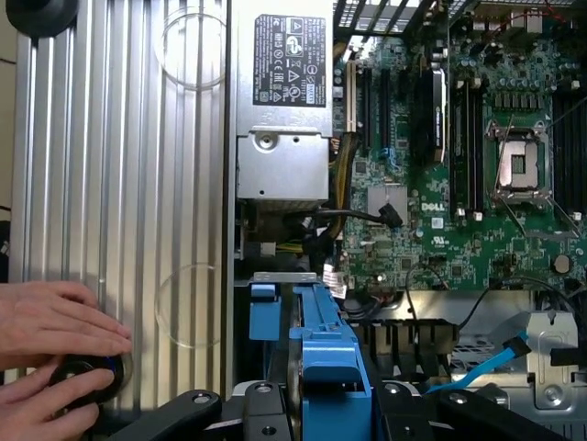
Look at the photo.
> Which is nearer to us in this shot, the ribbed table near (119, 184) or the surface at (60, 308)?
The surface at (60, 308).
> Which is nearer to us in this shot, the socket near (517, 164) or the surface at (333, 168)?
The surface at (333, 168).
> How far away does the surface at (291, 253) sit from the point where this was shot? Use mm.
324 millimetres.
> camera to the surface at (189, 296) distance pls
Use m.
0.409 metres.
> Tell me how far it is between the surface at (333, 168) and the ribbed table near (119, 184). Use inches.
9.6 inches.
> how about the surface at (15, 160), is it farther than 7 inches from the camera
Yes.
